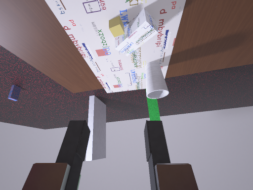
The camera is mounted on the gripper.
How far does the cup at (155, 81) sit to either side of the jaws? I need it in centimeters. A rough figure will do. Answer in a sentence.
Relative to the jaws, the side-to-side position of the cup at (155, 81) is 9 centimeters right.
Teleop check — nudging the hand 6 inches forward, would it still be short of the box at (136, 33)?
yes
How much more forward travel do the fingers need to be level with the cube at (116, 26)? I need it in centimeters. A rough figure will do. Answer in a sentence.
In the pointing direction, the distance still to close between the jaws and the cube at (116, 26) is 22 centimeters.
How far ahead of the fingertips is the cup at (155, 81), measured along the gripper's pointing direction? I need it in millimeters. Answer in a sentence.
Along where the gripper points, the separation between its tips and the cup at (155, 81) is 228 millimeters.
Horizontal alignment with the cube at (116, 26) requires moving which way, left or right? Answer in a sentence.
In this image, the cube at (116, 26) sits on the gripper's left.
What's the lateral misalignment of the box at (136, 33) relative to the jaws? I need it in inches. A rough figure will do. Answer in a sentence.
The lateral move that lines the hand up with the box at (136, 33) is 1 inch right.
